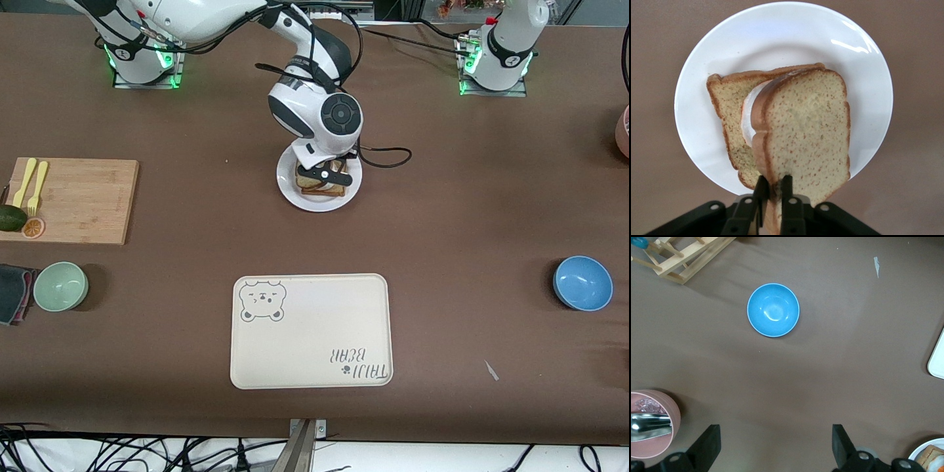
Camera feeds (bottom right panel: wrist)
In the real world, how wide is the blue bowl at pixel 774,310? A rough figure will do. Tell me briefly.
I'd estimate 136 millimetres.

